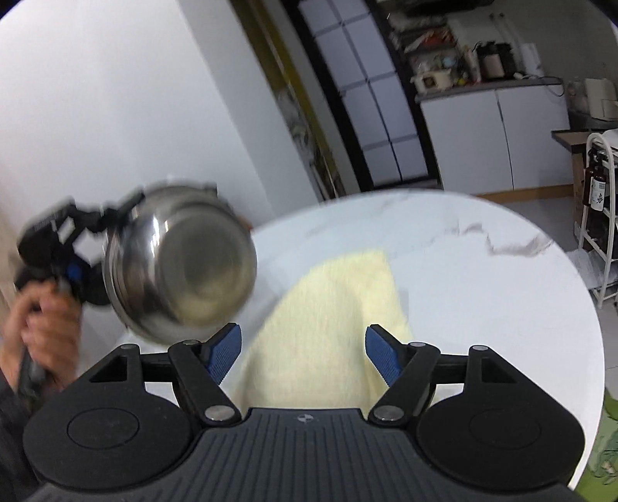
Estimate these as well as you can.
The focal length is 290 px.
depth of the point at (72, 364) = 18.4 cm
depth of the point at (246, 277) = 25.7 cm
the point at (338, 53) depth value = 180.0 cm
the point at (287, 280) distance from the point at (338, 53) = 223.5 cm
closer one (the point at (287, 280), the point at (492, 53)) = The point at (287, 280)
